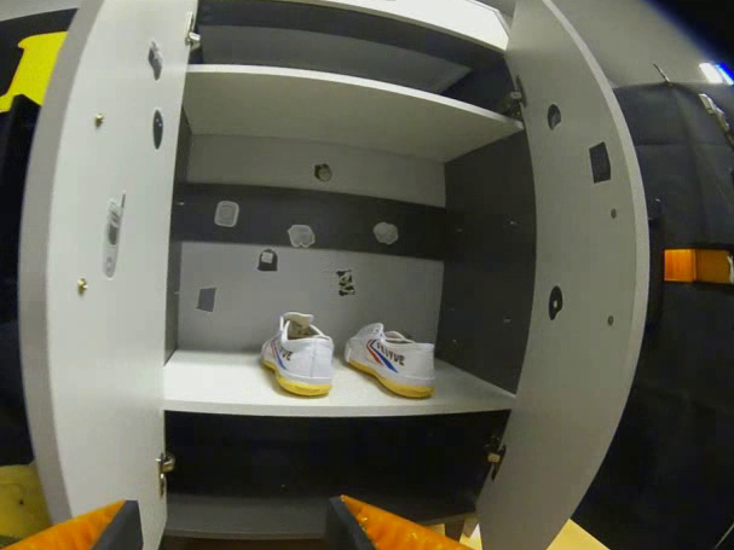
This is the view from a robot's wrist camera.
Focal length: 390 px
- z offset point (260, 440) from point (416, 377) (cm): 15
- front-most of point (319, 226), point (275, 527): point (275, 527)
- distance camera to point (431, 260) (cm): 76
- camera depth of point (256, 480) (cm): 47
